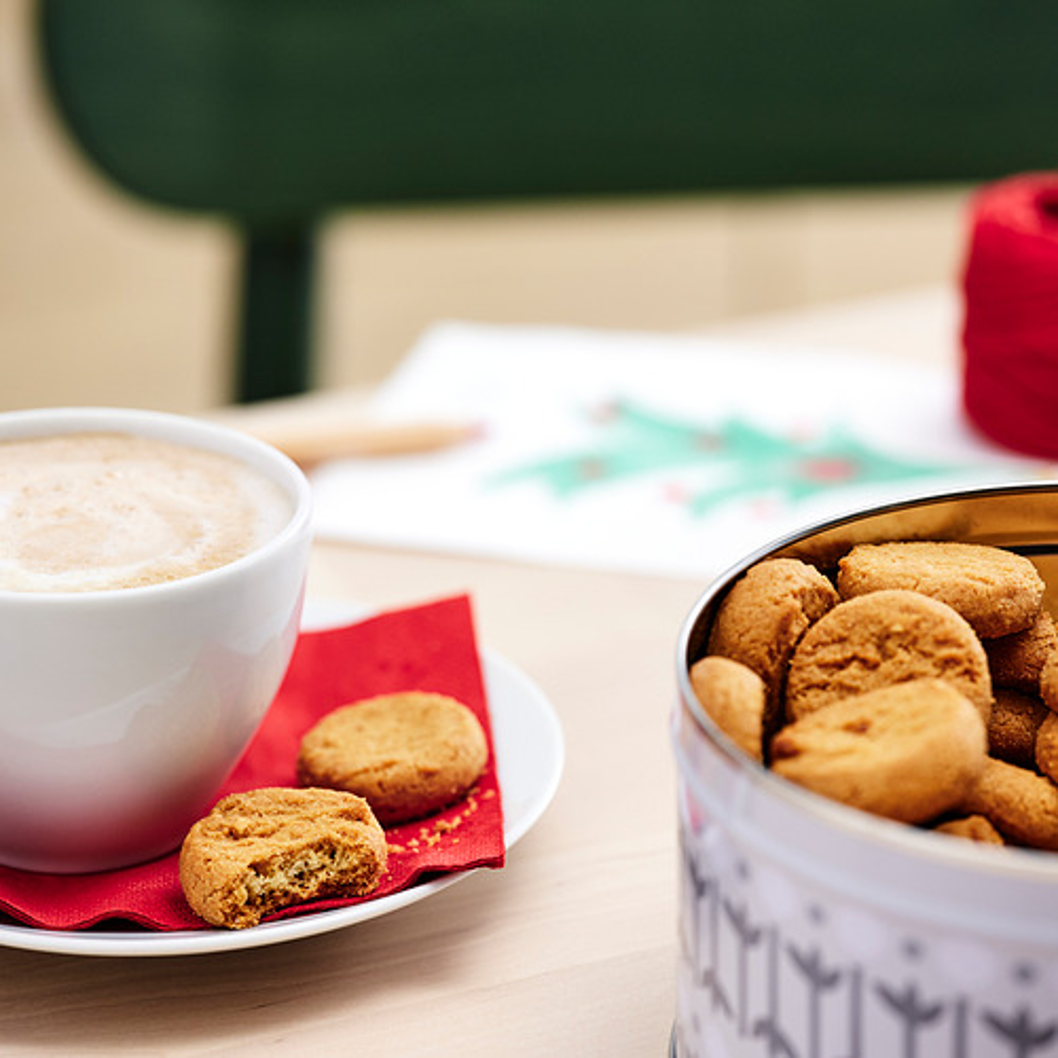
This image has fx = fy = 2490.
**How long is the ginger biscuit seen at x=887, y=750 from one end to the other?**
4.0 centimeters.

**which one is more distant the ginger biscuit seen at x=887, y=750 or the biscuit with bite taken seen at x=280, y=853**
The biscuit with bite taken.

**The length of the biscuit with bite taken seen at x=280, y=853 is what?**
4.7 centimeters.

